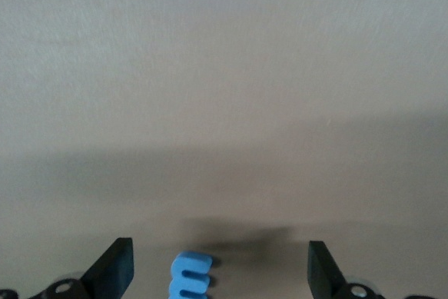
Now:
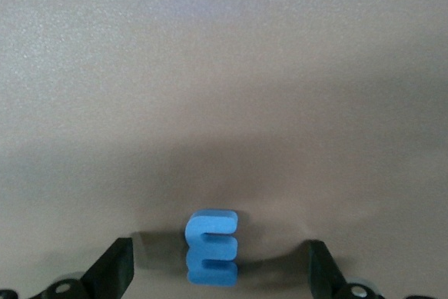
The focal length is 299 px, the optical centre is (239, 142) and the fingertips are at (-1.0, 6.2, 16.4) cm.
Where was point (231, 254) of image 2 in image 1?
[203, 289]
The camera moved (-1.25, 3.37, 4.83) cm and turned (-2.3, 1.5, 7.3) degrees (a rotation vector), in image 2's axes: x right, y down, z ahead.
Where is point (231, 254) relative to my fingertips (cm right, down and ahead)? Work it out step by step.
In image 1: (203, 289)
Lens distortion: small
With the camera's turn undone = (203, 289) rotated by (2.3, -1.5, -7.3) degrees = (214, 279)
Shift in y = 279 − 254 = 25 px
Pixels from centre = 279 − 142 = 137 px
Depth = (focal length × move down − pixels from centre × move ahead) / shift = (299 × 3.37 − 137 × 4.83) / 25 = (1007.63 − 661.71) / 25 = 345.92 / 25 = 13.8 cm
Right of the camera = (x − centre x) × depth / focal length = (231 − 239) × 13.8 / 299 = -0.4 cm
Down from the camera = (y − centre y) × depth / focal length = (254 − 142) × 13.8 / 299 = 5.2 cm
From the fingertips = (right, down, depth) − fingertips = (-0.4, 5.2, 13.8) − (-1.0, 6.2, 16.4) = (0.6, -1.0, -2.6) cm
Between the fingers? maybe
